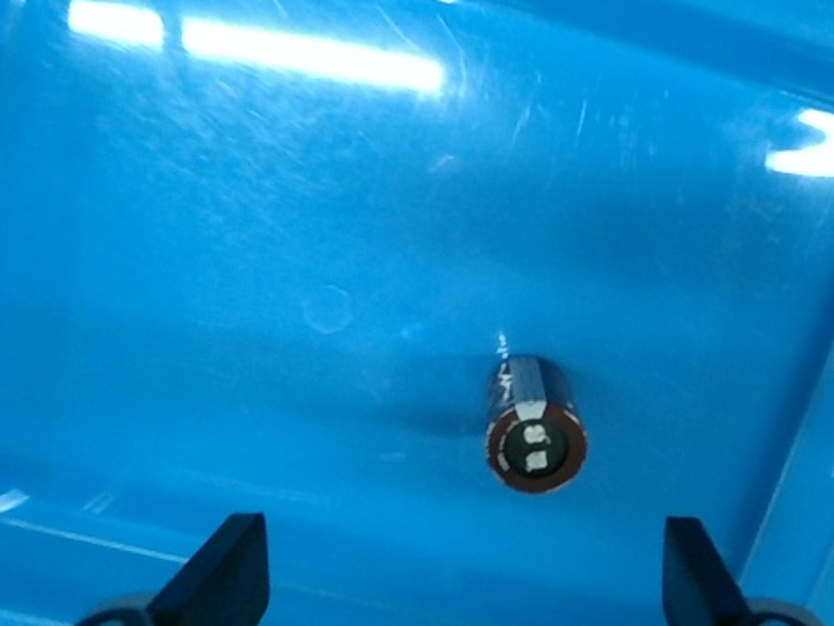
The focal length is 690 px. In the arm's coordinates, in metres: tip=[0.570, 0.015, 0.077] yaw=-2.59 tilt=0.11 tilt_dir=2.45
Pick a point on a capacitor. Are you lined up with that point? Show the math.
Capacitor: at (535, 436)
Where the gripper would land: (470, 428)
Gap right in the picture ≈ 0.020 m
Gap up in the picture ≈ 0.013 m
Picture right, in the arm's axes = (cos(yaw), sin(yaw)) = (cos(-2.59), sin(-2.59)) = (-0.852, -0.524)
Picture up, in the arm's axes = (-sin(yaw), cos(yaw)) = (0.524, -0.852)
Move = gap right × picture right + gap up × picture up = 0.020 × (-0.852, -0.524) + 0.013 × (0.524, -0.852) = (-0.010, -0.022) m
Goal = tip + move = (0.570, 0.015) + (-0.010, -0.022) = (0.560, -0.007) m
Distance to move = √((-0.010)² + (-0.022)²) = 0.024 m
Lined up (within 0.02 m)? 0.024 ≥ 0.02, so no
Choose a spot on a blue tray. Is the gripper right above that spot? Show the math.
Blue tray: at (302, 141)
Where the gripper would land: (470, 428)
Gap right in the picture ≈ -0.051 m
Gap up in the picture ≈ 0.100 m
Picture right, in the arm's axes = (cos(yaw), sin(yaw)) = (cos(-2.59), sin(-2.59)) = (-0.852, -0.524)
Picture up, in the arm's axes = (-sin(yaw), cos(yaw)) = (0.524, -0.852)
Move = gap right × picture right + gap up × picture up = -0.051 × (-0.852, -0.524) + 0.100 × (0.524, -0.852) = (0.096, -0.058) m
Goal = tip + move = (0.570, 0.015) + (0.096, -0.058) = (0.666, -0.043) m
Distance to move = √(0.096² + (-0.058)²) = 0.112 m
Lined up (within 0.02 m)? 0.112 ≥ 0.02, so no
